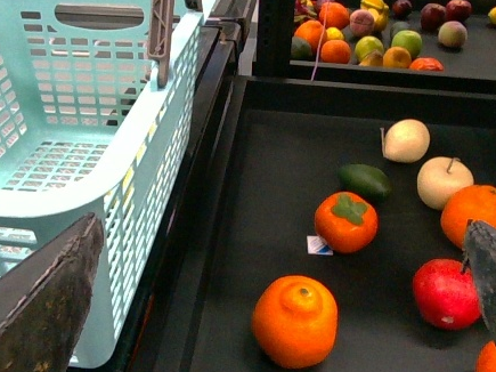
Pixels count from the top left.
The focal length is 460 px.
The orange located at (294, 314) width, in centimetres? 8.8
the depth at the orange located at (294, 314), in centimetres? 45.6
